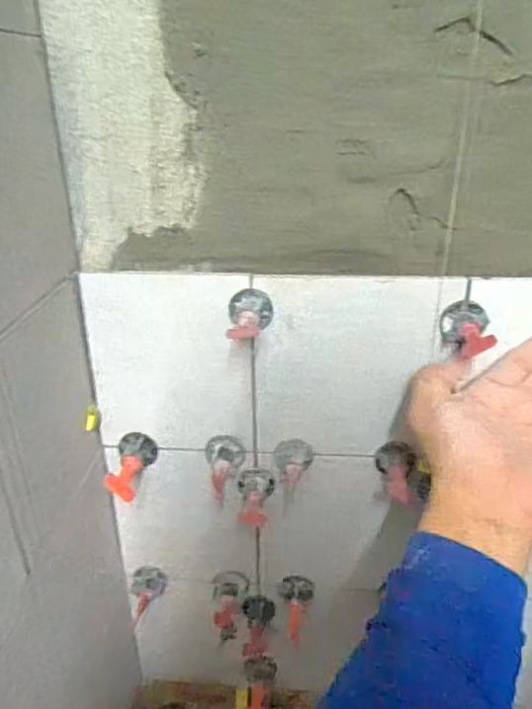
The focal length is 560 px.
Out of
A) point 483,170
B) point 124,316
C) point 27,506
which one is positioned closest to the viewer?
point 27,506

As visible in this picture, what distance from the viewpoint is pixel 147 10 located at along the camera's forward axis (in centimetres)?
35.2

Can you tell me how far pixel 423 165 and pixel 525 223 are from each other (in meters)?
0.085

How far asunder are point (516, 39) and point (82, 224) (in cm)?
31.2

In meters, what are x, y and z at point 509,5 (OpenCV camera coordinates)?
(0.145, -0.208, 0.336)

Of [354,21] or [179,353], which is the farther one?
[179,353]

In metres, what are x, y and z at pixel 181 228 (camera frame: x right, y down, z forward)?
(-0.062, -0.092, 0.411)

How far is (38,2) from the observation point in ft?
1.143

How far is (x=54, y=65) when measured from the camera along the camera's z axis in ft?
1.206

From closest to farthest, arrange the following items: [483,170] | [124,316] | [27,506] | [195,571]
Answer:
1. [27,506]
2. [483,170]
3. [124,316]
4. [195,571]

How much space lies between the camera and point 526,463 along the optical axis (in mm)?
348

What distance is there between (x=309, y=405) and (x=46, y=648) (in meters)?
0.248

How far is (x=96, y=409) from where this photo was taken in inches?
17.79

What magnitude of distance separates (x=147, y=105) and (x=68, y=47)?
59 mm

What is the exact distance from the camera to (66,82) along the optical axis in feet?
1.222

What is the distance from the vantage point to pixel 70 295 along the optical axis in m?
0.399

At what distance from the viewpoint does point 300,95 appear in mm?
367

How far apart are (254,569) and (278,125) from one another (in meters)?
0.386

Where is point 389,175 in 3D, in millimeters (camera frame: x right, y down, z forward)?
(83, -121, 381)

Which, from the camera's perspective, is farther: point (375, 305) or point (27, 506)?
point (375, 305)

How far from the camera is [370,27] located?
0.344 m

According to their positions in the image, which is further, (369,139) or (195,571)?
(195,571)

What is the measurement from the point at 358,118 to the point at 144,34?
0.147 m
